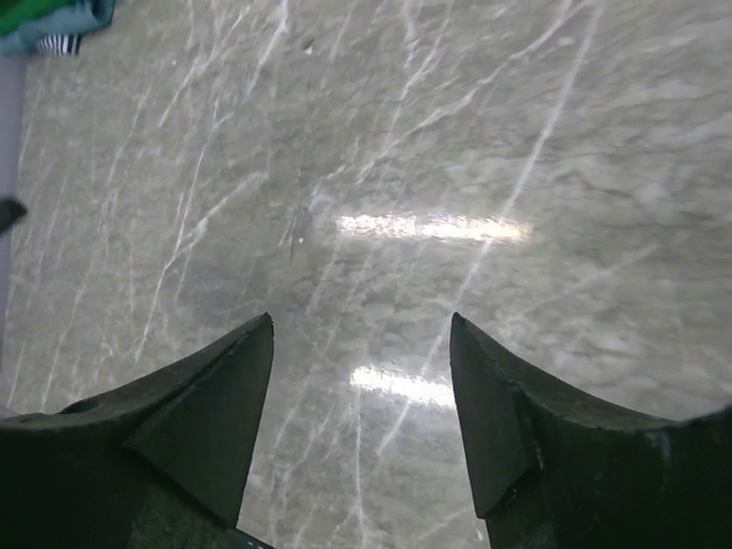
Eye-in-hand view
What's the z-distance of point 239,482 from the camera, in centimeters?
Estimated at 11.8 cm.
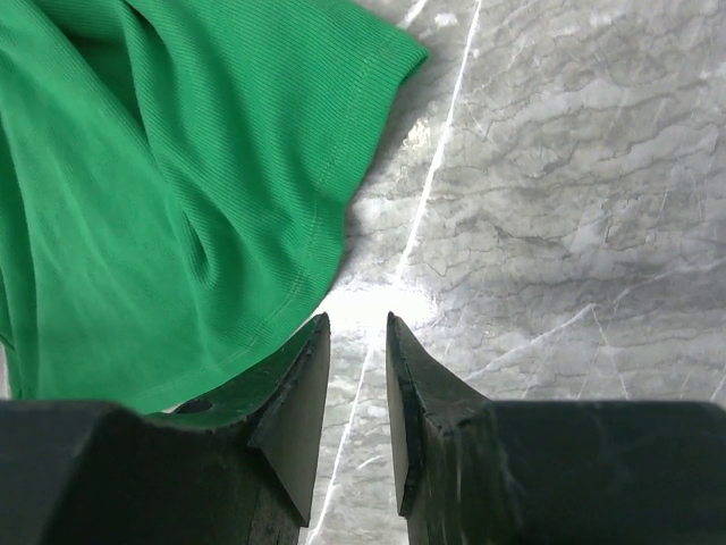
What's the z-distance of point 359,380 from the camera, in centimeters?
Estimated at 23.4 cm.
